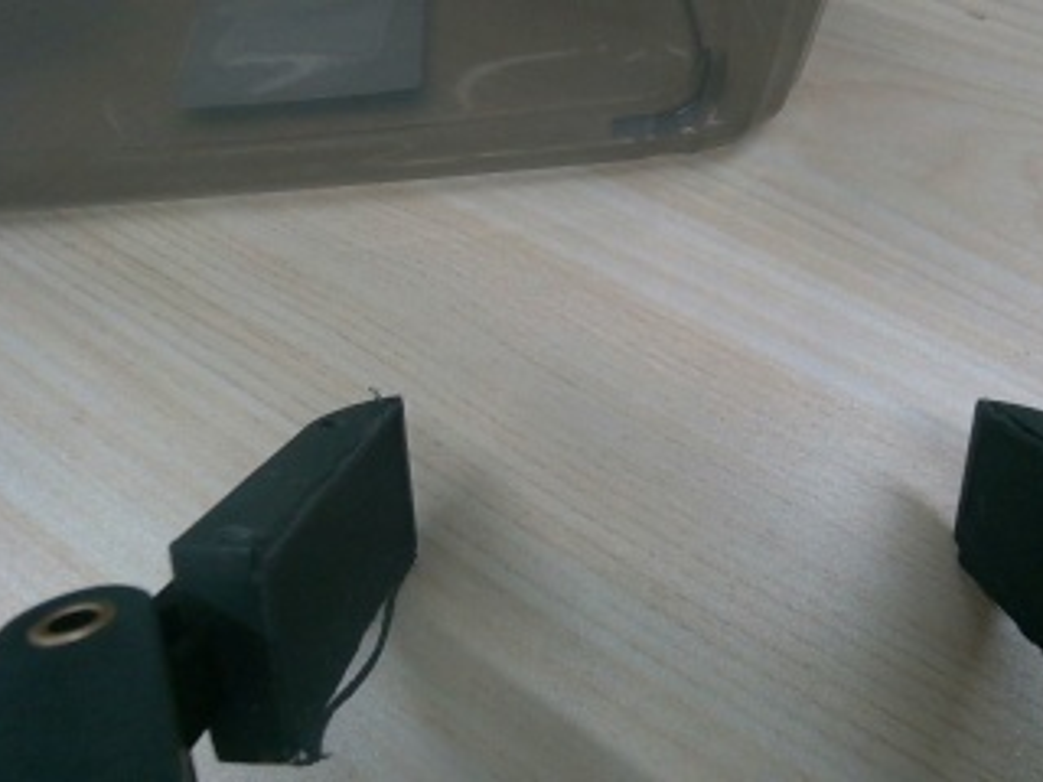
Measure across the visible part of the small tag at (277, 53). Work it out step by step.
Actual size ≈ 5.2 cm
Edge pixels: (187, 53), (422, 53)
Size in the image = 422 - 187 = 235 px
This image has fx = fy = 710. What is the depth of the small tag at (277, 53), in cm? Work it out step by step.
Depth = focal length × actual size / size in the image = 710 × 5.2 / 235 = 15.7 cm
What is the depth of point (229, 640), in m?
0.059
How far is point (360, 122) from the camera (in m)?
0.145
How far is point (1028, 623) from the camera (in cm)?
7.8
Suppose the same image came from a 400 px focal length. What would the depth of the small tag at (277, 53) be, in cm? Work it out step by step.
Depth = focal length × actual size / size in the image = 400 × 5.2 / 235 = 8.9 cm
